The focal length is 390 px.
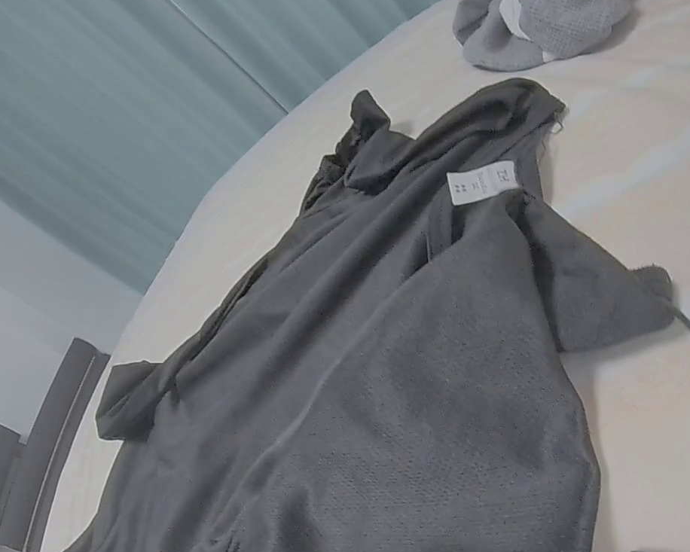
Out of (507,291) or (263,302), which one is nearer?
(507,291)

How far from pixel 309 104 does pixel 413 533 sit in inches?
42.75

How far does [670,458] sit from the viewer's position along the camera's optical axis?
2.67 inches

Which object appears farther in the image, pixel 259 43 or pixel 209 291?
pixel 259 43

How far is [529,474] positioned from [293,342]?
16.5 cm

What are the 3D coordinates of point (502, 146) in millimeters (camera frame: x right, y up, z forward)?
(82, 74, 202)

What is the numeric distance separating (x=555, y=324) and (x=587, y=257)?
1.10 inches

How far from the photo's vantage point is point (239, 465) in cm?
20.4

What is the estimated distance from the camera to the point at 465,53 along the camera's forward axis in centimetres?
34.4

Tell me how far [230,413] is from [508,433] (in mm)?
195

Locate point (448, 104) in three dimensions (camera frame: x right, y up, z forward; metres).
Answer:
(0.082, 0.151, 0.326)

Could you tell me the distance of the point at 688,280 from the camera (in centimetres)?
9.3

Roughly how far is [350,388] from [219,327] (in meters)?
0.265

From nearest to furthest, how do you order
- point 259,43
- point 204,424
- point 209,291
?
point 204,424 < point 209,291 < point 259,43

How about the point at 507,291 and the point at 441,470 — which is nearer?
the point at 441,470

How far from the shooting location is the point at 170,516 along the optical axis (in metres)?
0.222

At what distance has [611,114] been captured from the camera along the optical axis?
0.171 metres

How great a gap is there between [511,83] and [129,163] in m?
2.078

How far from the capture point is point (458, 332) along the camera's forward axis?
125 mm

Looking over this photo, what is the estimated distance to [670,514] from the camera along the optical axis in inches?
2.33

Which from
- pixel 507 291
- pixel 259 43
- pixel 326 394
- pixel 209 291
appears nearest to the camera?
pixel 507 291

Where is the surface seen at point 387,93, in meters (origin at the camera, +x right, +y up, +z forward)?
(0.047, 0.242, 0.509)

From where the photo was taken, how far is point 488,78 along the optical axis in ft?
1.011
